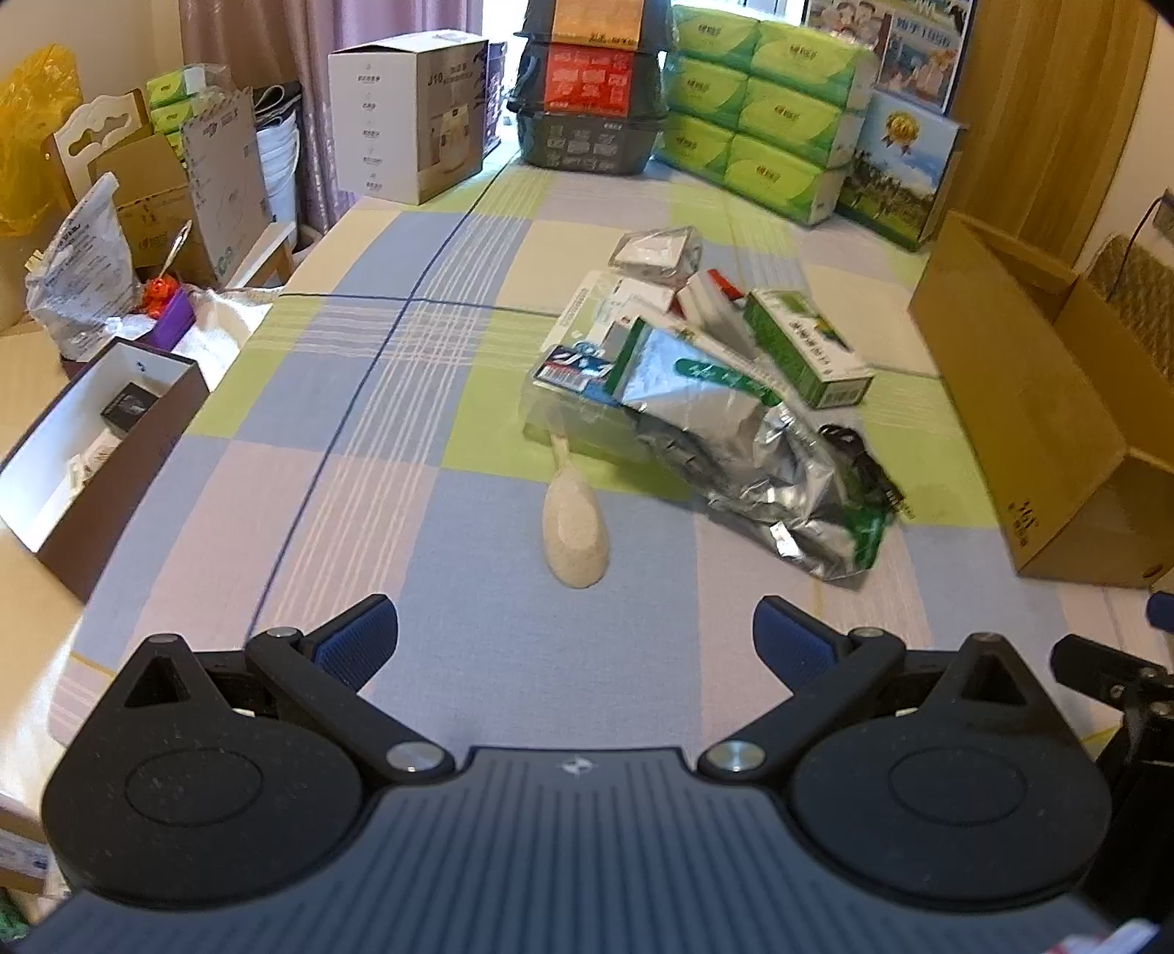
will need to grip the beige spoon, how wide is it
(1) 2.9 cm (2) 1.6 cm

1

I'm trying to tell which is farther from the camera, the beige spoon or the white-green carton at <821, 365>.
(1) the white-green carton (2) the beige spoon

1

From the cardboard box at <1025, 359>, how far is the beige spoon at <577, 544>?
(1) 72.6 cm (2) 35.1 cm (3) 150.2 cm

2

